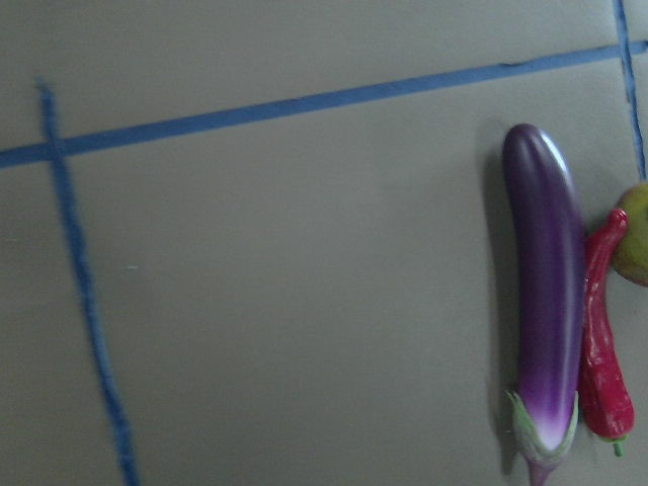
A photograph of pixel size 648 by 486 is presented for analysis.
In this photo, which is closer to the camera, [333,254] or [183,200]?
[183,200]

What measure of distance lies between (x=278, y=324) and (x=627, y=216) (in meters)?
0.257

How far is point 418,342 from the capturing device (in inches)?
12.15

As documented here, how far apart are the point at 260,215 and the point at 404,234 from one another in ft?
0.305

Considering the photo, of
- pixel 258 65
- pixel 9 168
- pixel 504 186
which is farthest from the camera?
pixel 504 186

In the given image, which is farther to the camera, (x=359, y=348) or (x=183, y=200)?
(x=359, y=348)

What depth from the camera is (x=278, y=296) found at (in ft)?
0.932

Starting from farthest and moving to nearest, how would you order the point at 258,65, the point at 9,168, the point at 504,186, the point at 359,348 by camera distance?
the point at 504,186 > the point at 359,348 > the point at 258,65 > the point at 9,168

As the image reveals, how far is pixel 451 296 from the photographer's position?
31.3cm

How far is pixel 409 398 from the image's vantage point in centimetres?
30.8

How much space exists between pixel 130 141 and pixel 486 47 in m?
0.236

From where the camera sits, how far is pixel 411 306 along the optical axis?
0.306 metres

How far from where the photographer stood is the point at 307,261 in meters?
0.288

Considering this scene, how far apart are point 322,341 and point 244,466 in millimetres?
87

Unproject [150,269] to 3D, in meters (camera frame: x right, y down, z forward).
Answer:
(-0.098, 0.014, 0.265)

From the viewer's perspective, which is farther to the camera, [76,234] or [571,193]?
[571,193]

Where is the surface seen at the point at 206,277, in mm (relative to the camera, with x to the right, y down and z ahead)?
(-69, 19, 273)

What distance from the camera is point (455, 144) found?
0.310 metres

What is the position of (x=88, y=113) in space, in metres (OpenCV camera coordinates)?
(-0.127, -0.071, 0.254)

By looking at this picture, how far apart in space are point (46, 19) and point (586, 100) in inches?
13.73

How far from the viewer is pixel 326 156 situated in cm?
28.8

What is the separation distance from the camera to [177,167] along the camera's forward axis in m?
0.266

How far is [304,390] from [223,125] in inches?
6.55
